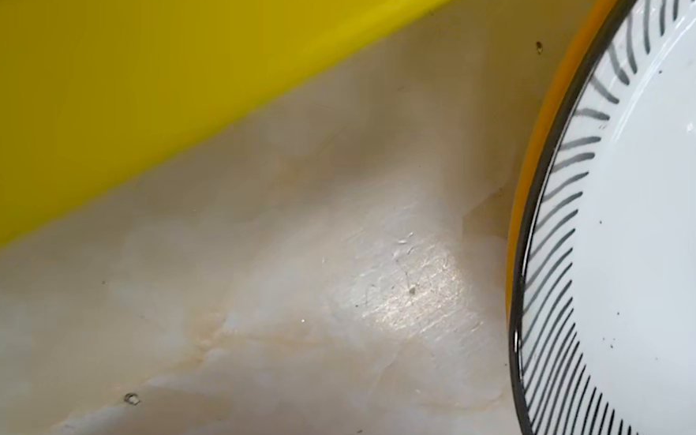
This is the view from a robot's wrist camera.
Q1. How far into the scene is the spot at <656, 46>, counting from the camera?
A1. About 103 mm.

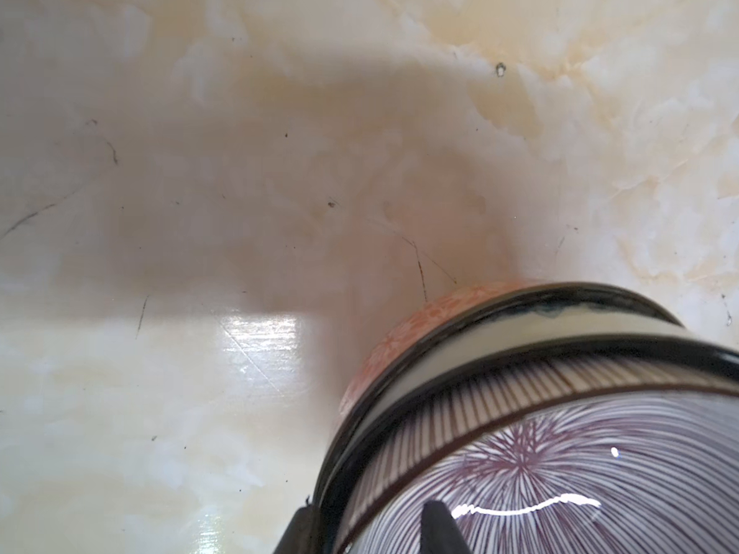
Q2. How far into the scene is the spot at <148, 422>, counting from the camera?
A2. About 149 mm.

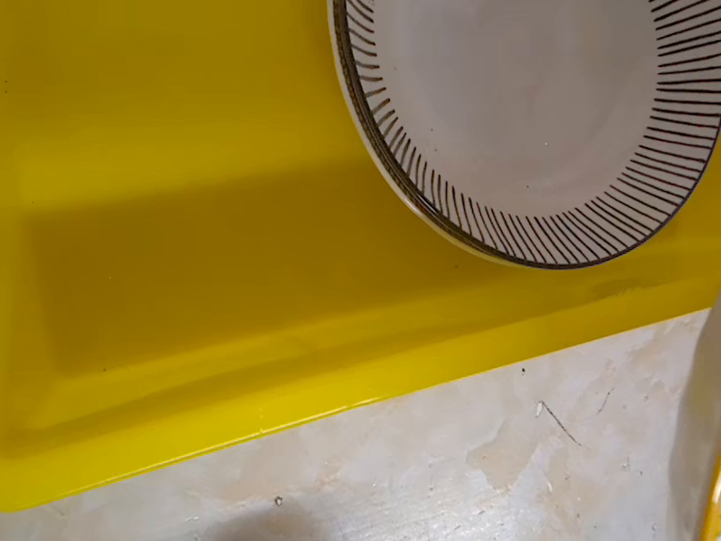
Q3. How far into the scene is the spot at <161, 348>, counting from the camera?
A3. About 249 mm.

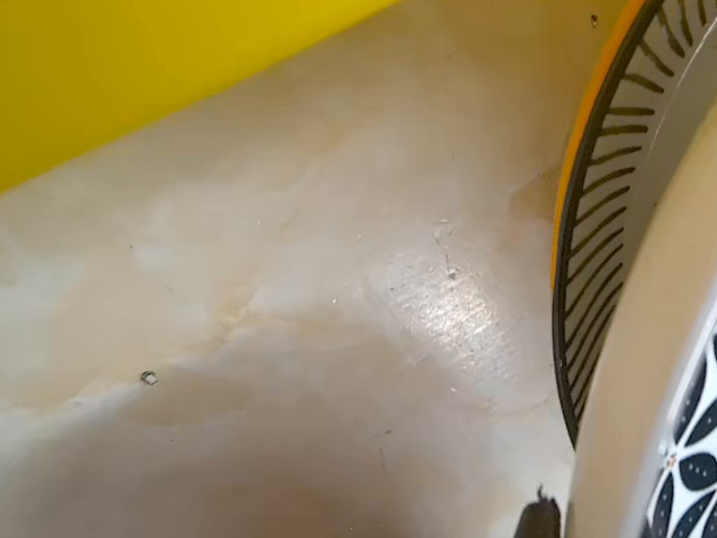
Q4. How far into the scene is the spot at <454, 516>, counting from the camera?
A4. About 207 mm.

